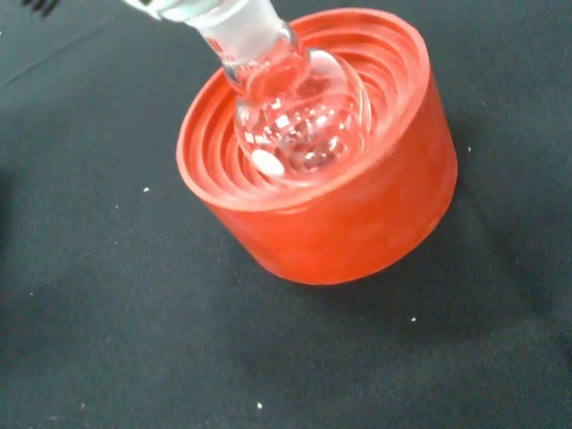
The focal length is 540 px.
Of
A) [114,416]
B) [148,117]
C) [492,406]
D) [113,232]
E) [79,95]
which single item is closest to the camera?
[492,406]

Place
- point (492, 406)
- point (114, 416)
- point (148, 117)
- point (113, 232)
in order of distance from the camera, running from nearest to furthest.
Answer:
1. point (492, 406)
2. point (114, 416)
3. point (113, 232)
4. point (148, 117)

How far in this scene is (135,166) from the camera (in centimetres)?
29.6

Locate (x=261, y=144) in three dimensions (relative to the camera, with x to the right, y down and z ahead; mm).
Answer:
(-9, -24, 185)

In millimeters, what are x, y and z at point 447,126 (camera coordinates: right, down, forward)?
(58, -32, 199)

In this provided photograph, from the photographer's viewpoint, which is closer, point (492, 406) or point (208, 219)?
point (492, 406)

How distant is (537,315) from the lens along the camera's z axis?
165 mm

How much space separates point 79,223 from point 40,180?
0.062m

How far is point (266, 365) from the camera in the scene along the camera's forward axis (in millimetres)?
193

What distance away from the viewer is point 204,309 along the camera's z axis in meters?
0.219

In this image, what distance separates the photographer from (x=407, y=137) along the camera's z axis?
0.164 metres

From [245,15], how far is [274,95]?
0.028 meters

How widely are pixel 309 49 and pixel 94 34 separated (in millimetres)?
291

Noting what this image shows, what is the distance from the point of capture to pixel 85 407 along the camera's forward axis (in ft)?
0.707

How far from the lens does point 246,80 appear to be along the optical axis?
17.7 cm

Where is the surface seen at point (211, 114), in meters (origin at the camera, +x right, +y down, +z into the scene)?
(-0.030, -0.040, 0.215)

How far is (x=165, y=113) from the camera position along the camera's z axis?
1.029ft

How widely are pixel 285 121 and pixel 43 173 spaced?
208mm

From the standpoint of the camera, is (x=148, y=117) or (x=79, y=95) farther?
(x=79, y=95)

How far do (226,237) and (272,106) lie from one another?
0.075 m

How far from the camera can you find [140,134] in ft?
1.024

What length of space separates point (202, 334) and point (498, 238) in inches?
4.49

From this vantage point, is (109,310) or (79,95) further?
(79,95)
